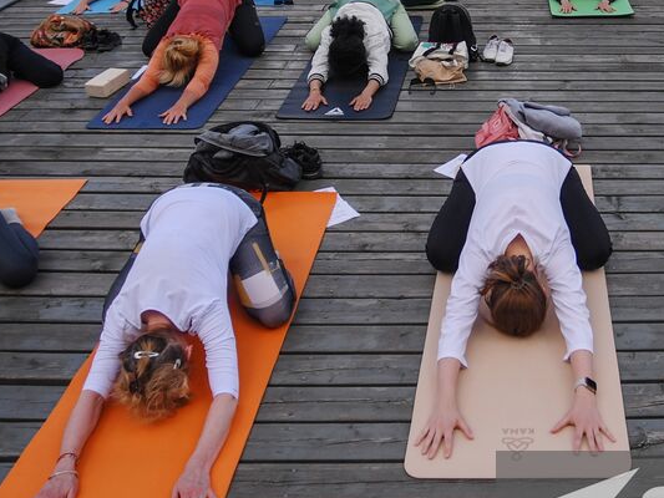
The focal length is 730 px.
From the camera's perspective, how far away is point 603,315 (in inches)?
153

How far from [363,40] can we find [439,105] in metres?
0.91

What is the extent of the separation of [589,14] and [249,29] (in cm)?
367

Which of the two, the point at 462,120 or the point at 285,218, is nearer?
the point at 285,218

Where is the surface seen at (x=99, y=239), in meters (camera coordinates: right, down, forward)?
(-1.46, -0.10, 5.00)

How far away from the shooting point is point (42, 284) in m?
4.67

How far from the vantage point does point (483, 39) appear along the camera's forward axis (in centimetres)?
720

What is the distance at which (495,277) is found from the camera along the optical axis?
356cm

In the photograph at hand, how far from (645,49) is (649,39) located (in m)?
0.29

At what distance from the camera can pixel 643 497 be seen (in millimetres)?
3060

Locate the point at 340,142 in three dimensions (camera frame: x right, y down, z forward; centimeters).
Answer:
(9, -86, 573)

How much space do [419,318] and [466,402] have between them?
65 cm

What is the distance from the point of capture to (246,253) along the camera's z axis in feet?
13.0

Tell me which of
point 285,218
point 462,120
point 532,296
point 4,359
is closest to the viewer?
point 532,296

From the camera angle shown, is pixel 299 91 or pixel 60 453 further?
pixel 299 91

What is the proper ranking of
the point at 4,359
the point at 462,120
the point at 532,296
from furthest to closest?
1. the point at 462,120
2. the point at 4,359
3. the point at 532,296

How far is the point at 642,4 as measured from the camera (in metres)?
7.71

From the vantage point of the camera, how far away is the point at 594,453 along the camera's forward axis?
322 cm

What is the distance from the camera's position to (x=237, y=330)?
4.12 metres

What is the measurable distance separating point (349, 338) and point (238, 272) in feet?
2.24

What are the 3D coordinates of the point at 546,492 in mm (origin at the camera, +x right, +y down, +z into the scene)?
(918, 1002, 3146)

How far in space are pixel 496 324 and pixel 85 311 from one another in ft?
7.61

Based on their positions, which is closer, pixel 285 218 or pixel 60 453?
pixel 60 453
